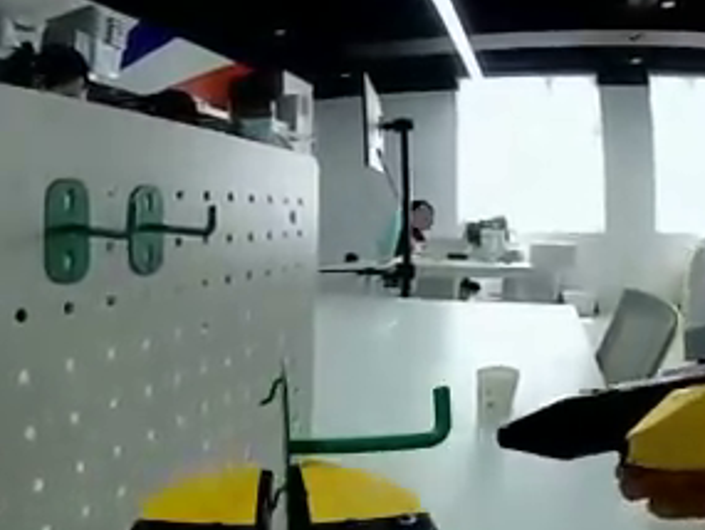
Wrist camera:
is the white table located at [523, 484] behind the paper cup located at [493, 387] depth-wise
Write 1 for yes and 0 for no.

0

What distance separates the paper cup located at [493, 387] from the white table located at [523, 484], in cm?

Somewhere around 21.4 centimetres.

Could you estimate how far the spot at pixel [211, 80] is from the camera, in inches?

It's 174.7 inches away.

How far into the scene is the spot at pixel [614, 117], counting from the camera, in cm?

Maybe 517.2 centimetres.

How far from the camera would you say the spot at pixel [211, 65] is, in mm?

The depth is 4464 millimetres.

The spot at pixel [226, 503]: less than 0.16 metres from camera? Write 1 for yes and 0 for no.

1

